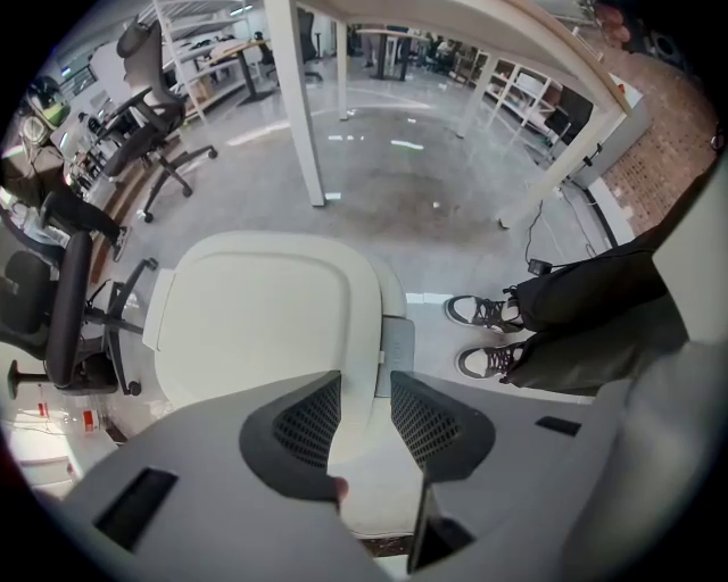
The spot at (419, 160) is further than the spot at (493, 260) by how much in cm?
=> The depth offset of the spot at (419, 160) relative to the spot at (493, 260) is 15.5 cm.
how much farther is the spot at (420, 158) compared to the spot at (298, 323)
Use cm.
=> The depth gap between the spot at (298, 323) and the farther spot at (420, 158) is 68.8 cm.
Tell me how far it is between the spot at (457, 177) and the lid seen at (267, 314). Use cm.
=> A string stretched from the spot at (457, 177) to the lid seen at (267, 314) would measure 108.2 cm.
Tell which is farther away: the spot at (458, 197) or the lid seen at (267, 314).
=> Of the pair the spot at (458, 197) and the lid seen at (267, 314), the one farther out is the spot at (458, 197).
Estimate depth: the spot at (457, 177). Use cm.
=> The spot at (457, 177) appears at a camera distance of 78.9 cm.
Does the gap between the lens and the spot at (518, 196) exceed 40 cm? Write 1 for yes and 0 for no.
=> 1
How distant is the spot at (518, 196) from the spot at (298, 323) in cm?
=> The estimated distance from the spot at (518, 196) to the spot at (298, 323) is 139.2 cm.
